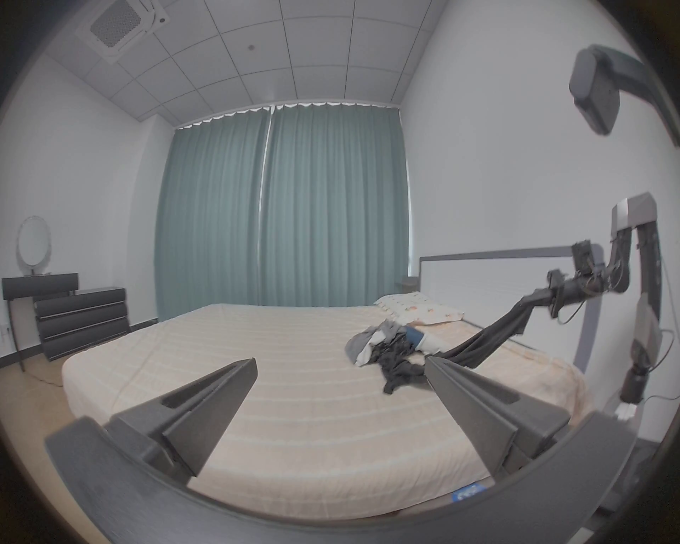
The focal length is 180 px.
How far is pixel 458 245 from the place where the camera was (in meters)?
1.144

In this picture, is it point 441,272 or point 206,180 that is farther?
point 206,180

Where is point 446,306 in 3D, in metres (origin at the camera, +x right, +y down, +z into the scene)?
(0.731, 0.238, 1.136)

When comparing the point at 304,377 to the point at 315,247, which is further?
the point at 315,247

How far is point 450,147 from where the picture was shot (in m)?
1.104

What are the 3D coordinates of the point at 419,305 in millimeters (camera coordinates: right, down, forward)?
(539, 226, 1173)

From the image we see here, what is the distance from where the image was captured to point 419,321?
105.4 centimetres

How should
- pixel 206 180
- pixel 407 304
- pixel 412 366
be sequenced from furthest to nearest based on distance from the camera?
pixel 206 180
pixel 407 304
pixel 412 366

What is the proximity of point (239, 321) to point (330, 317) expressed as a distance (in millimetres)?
643

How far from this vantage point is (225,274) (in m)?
1.943

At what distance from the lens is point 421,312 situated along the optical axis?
109.7cm

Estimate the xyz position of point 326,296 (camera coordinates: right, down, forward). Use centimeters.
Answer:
(-13.8, 27.0, 200.6)

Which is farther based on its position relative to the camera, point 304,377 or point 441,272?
point 441,272

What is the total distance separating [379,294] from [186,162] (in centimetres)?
313.0

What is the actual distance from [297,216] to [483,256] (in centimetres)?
175.0

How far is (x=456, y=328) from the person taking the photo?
962 mm

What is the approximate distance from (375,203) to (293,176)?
98.5 cm

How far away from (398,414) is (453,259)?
3.663 feet

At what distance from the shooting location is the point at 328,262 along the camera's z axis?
1.990 metres

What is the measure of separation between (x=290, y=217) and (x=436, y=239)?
1.493 m

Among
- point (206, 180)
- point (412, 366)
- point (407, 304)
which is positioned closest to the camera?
point (412, 366)

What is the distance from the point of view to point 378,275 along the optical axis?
2031 mm

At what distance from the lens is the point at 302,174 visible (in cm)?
192.9
